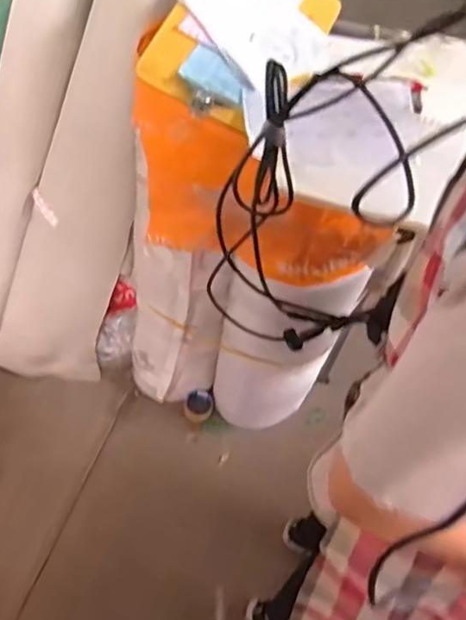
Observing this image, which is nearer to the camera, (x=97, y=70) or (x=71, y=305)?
(x=97, y=70)

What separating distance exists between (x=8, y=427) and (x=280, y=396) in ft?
2.631

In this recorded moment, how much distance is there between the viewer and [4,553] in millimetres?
1473

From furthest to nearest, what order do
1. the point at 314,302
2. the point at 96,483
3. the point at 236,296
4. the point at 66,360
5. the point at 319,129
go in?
the point at 66,360 → the point at 96,483 → the point at 236,296 → the point at 314,302 → the point at 319,129

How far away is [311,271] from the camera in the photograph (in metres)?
1.029

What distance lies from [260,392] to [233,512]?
1.076ft

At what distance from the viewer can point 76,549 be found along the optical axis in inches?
52.81

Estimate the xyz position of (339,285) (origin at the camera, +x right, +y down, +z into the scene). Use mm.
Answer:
(185, -42, 1038)

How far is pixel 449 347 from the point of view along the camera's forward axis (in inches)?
14.23

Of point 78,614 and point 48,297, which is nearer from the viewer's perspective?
point 78,614

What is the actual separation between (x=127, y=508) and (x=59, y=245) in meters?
0.705

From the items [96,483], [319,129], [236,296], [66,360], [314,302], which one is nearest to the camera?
[319,129]

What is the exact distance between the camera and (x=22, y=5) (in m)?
1.005

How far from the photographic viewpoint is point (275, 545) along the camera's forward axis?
1389mm

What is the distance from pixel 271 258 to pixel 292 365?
35.5 cm

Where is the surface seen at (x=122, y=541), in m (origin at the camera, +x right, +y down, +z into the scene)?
(-0.280, 0.583, 1.381)

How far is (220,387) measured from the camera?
1.584m

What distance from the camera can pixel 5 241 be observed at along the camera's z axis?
130.9 centimetres

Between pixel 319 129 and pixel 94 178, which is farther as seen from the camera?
pixel 94 178

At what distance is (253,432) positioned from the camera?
61.17 inches

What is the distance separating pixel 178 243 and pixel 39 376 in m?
0.780

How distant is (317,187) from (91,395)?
1052 mm

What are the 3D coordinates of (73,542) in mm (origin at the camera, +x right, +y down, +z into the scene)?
(-398, 579, 1348)
